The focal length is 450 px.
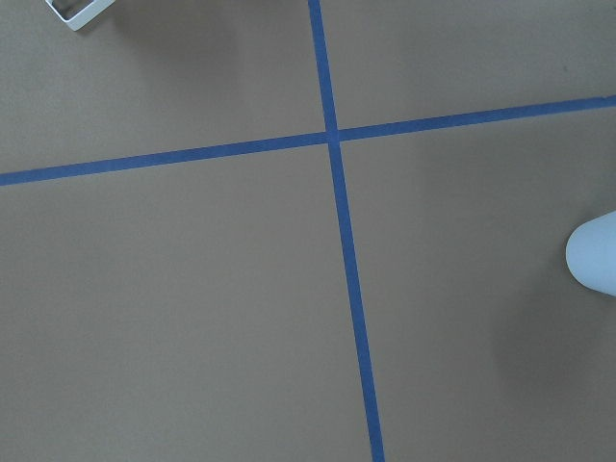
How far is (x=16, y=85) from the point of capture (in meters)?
0.375

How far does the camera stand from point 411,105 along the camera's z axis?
0.377 metres

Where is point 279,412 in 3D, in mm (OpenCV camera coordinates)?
(-23, 145, 362)

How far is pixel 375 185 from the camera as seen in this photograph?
0.373 meters

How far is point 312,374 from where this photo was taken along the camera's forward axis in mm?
364

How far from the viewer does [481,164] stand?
37.5 cm

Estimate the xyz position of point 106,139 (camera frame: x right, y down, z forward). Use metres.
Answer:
(-0.169, -0.079, 0.373)

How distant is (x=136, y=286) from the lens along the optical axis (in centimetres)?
36.7

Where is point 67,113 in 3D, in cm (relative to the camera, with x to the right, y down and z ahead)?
(-20.2, -10.1, 37.4)

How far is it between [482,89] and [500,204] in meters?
0.099

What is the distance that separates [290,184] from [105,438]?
254 mm

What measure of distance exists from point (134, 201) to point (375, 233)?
0.202m

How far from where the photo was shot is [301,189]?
0.373 m

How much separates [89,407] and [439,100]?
383 millimetres

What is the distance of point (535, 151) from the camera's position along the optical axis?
14.80 inches

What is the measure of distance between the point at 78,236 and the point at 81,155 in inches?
2.66

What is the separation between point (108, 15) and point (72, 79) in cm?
6.2

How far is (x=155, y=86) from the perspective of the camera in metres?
0.376
